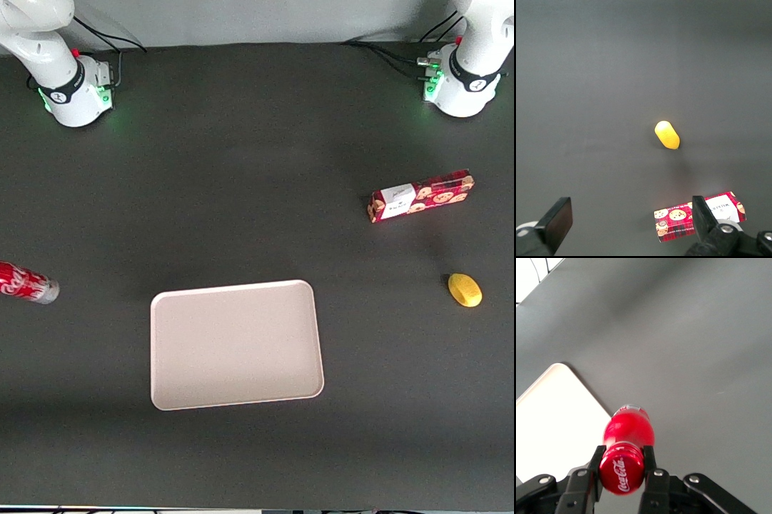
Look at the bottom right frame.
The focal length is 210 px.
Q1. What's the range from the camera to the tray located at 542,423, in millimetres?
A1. About 583 mm from the camera.

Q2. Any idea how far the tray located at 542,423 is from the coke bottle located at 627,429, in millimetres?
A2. 516 mm

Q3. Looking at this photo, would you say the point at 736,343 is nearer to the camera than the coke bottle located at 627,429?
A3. no

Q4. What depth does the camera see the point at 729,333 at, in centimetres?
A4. Roughly 47.4 cm from the viewpoint.

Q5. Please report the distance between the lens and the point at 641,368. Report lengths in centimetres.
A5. About 51.6 cm from the camera.

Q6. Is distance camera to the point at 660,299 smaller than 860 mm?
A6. yes

